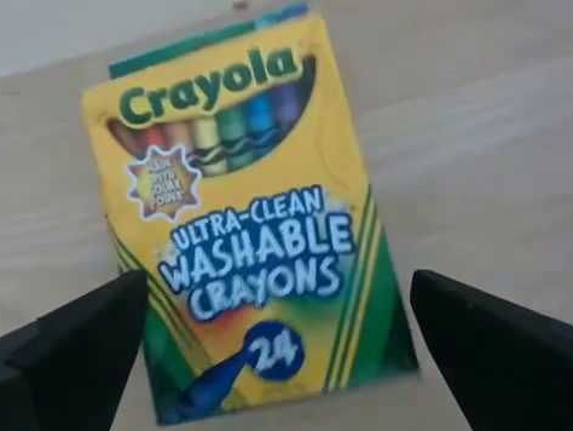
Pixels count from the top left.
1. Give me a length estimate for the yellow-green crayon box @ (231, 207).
roughly 3.9 inches
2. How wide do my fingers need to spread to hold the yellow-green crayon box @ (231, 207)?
roughly 2.8 inches
